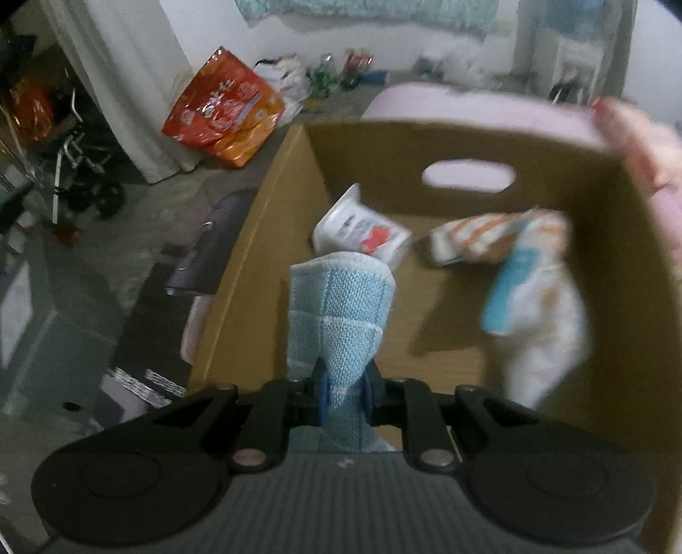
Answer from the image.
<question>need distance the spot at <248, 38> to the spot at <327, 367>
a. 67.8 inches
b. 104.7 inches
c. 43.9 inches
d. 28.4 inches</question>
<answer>a</answer>
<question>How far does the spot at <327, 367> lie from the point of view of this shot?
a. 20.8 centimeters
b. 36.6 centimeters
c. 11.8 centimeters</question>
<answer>c</answer>
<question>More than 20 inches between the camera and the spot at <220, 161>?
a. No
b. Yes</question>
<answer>b</answer>
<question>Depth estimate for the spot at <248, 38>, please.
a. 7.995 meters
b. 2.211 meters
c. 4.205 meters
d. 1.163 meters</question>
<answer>d</answer>
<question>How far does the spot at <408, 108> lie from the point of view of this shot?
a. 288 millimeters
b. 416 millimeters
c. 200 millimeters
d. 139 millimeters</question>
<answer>b</answer>
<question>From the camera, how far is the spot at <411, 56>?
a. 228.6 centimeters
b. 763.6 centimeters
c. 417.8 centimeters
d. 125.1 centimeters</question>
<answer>d</answer>
